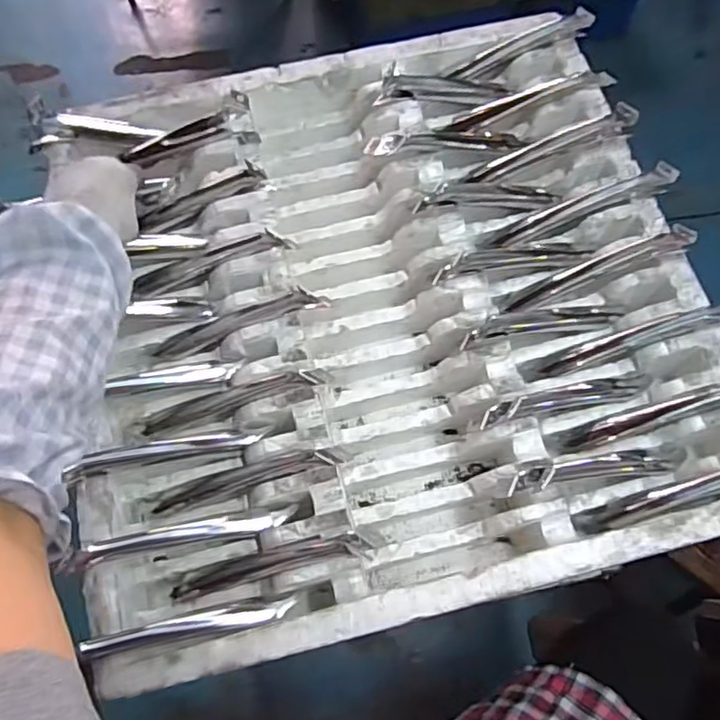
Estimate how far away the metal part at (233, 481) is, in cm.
50.1
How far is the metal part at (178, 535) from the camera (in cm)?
47.3
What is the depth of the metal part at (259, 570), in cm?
48.8
